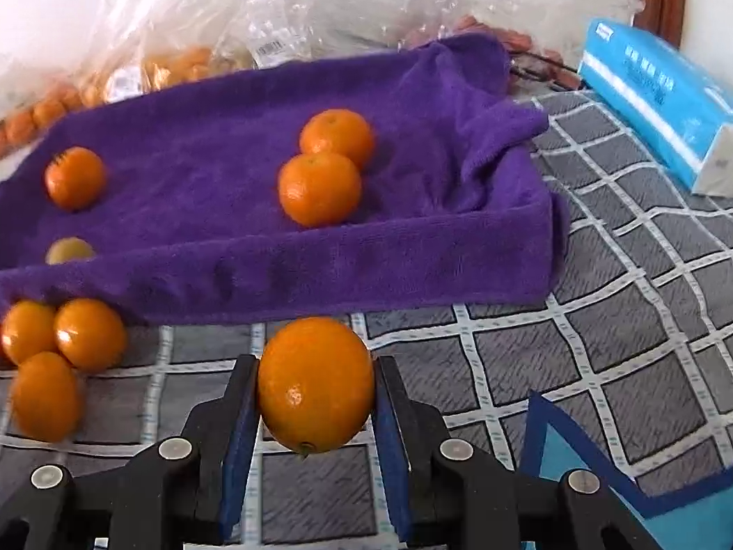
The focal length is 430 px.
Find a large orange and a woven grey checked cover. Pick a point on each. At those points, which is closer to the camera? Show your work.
Large orange: pixel (317, 368), depth ≈ 9.8 cm
Woven grey checked cover: pixel (657, 299), depth ≈ 13.6 cm
Comparison: 9.8 < 13.6
Closer: large orange
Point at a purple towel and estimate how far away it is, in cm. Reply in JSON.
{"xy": [448, 230], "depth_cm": 15.5}
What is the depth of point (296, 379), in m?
0.096
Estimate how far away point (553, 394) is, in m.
0.133
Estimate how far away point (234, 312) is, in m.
0.177
